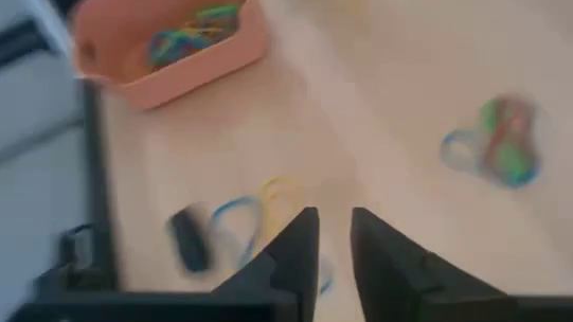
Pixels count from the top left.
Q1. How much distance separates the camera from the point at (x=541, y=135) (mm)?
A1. about 268 millimetres

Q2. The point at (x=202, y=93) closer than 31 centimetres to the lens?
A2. no

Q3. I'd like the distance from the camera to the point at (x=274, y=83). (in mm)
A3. about 379 millimetres

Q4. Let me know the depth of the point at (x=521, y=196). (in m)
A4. about 0.251 metres

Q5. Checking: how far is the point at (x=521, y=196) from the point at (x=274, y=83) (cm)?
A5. about 25.5 centimetres

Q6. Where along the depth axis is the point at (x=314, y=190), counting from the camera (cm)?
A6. about 30.3 centimetres

